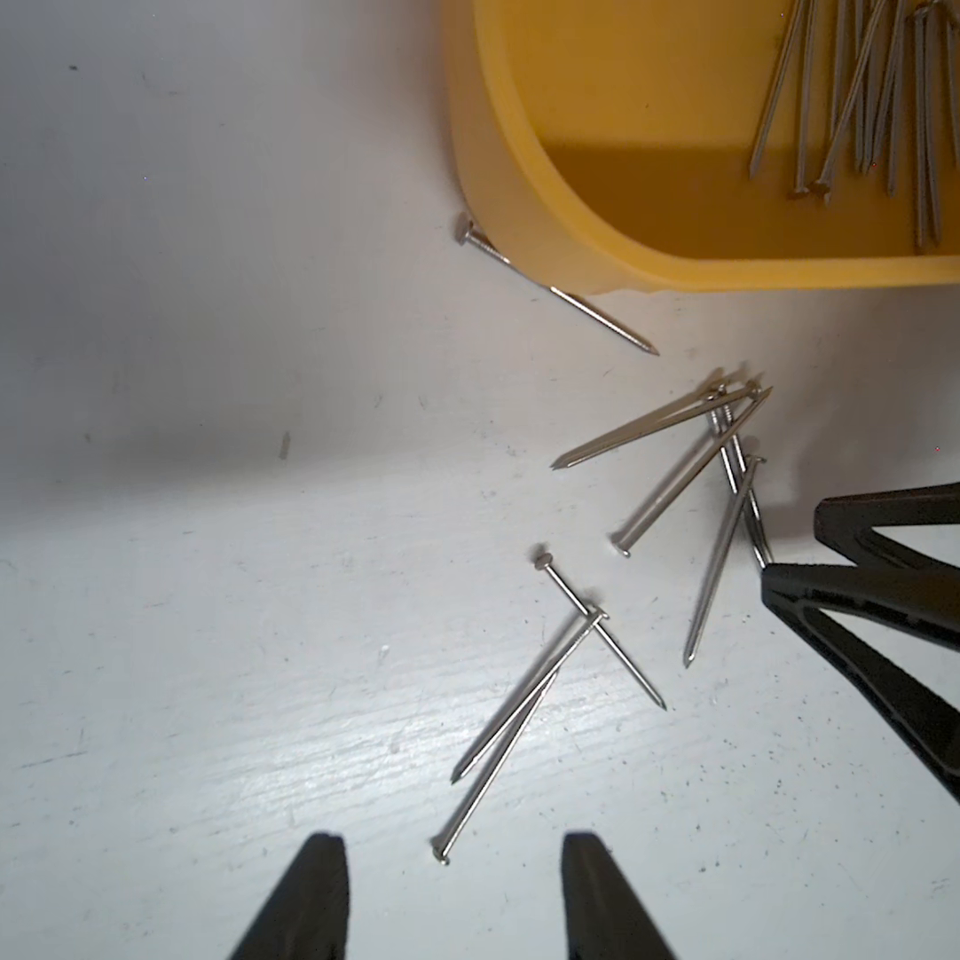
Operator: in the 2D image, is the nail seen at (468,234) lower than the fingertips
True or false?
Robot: false
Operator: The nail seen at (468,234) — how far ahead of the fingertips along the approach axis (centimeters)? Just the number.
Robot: 13.2
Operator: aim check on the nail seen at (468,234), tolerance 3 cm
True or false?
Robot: false
